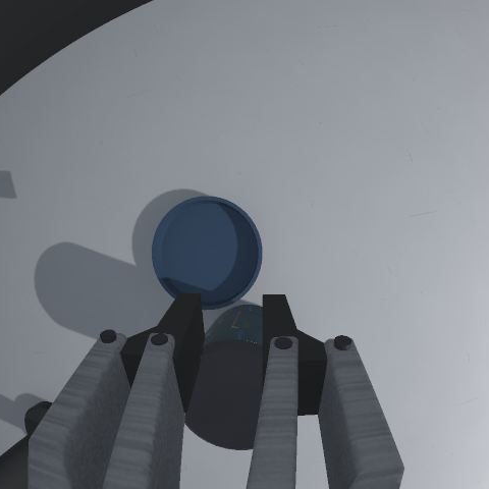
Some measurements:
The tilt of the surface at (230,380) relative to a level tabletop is 0 deg.
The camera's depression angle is 85 deg.
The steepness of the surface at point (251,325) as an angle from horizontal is 90 deg.
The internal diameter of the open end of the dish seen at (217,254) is 0.09 meters.
